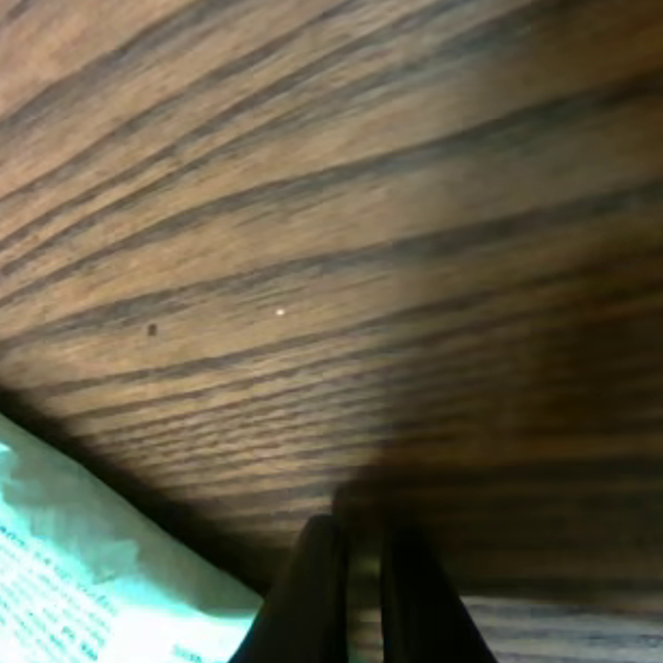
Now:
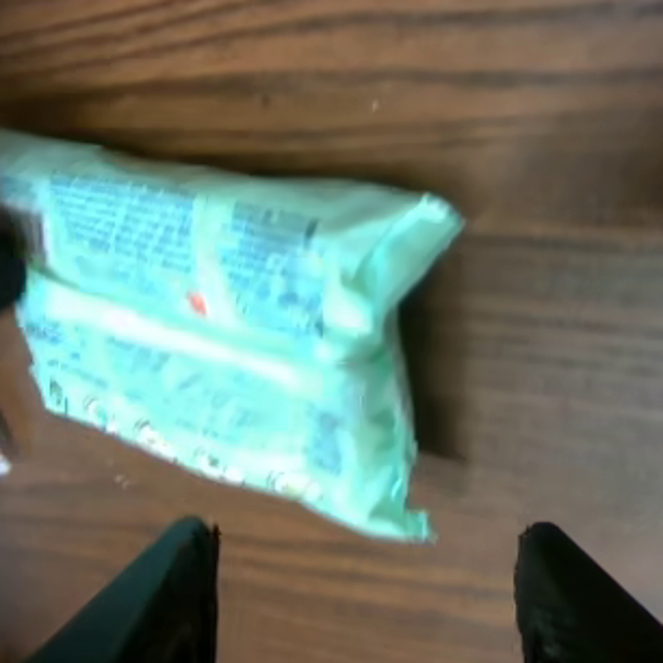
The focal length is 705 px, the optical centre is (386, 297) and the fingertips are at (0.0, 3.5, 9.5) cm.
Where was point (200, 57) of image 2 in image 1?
[70, 290]
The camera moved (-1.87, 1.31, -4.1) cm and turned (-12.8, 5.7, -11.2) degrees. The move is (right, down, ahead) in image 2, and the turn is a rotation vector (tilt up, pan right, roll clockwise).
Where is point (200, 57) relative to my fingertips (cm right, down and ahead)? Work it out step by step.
Same point in image 1: (70, 290)
Lens distortion: small
With the camera's turn undone = (70, 290) rotated by (12.8, -5.7, 11.2) degrees = (-8, 50)
Shift in x = -8 - 200 = -208 px
Pixels from centre = -8 - 386 = -394 px
Depth = (focal length * move right - pixels from centre * move ahead) / shift = (705 * (-1.87) - (-394) * (-4.1)) / (-208) = (-1318.35 - 1615.4) / (-208) = -2933.75 / (-208) = 14.1 cm
Right of the camera = (x - centre x) * depth / focal length = (200 - 386) * 14.1 / 705 = -3.7 cm
Down from the camera = (y - centre y) * depth / focal length = (57 - 297) * 14.1 / 705 = -4.8 cm
Offset = (right, down, depth) - fingertips = (-3.7, -4.8, 14.1) - (0.0, 3.5, 9.5) = (-3.7, -8.3, 4.6) cm
Between the fingers? no
